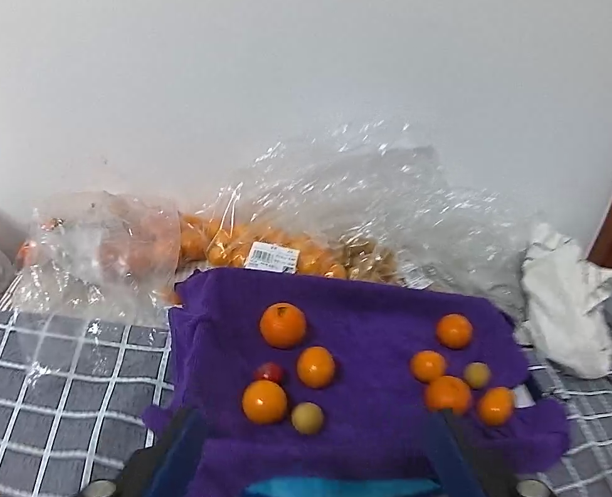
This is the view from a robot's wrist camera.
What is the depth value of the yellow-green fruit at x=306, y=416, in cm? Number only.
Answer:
26.8
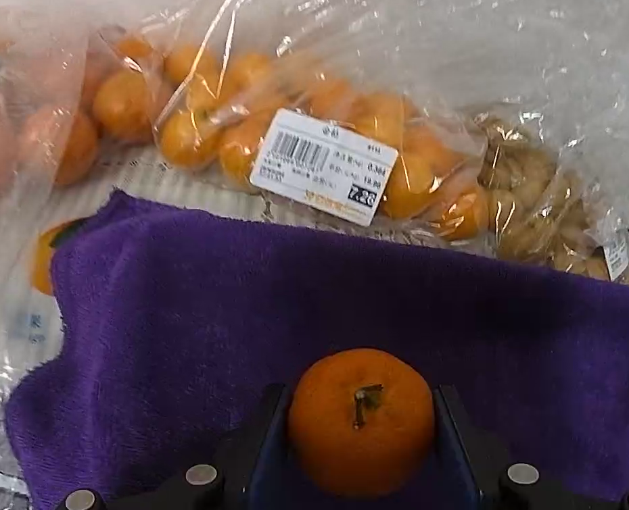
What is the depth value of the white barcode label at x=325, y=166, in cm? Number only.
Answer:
17.6
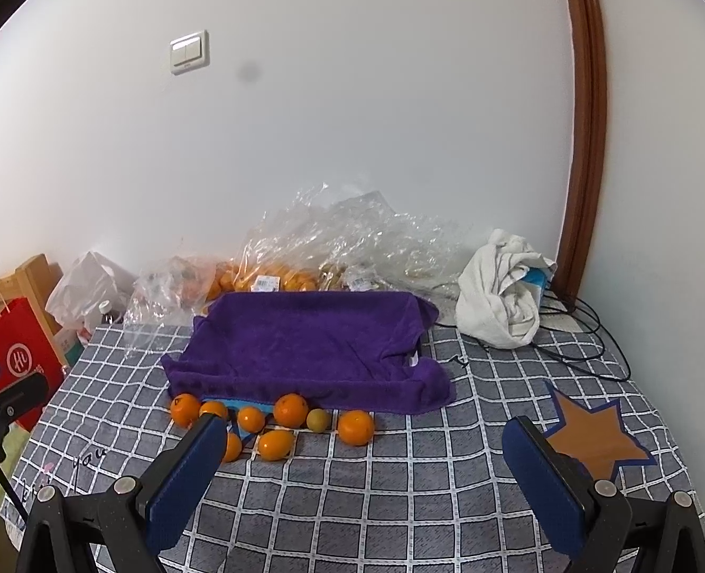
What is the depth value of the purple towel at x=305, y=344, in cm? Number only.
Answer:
47.3
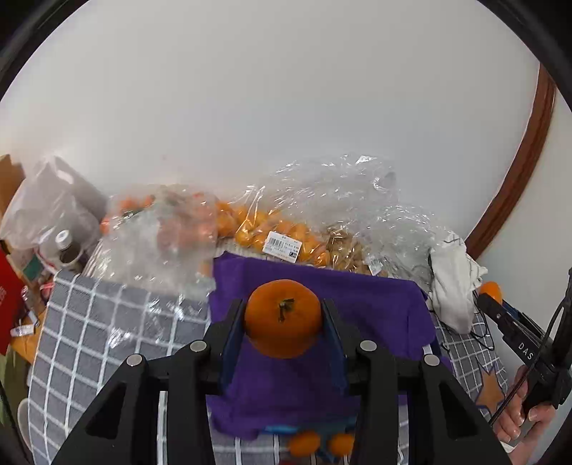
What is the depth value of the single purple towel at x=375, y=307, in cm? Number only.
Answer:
34.2
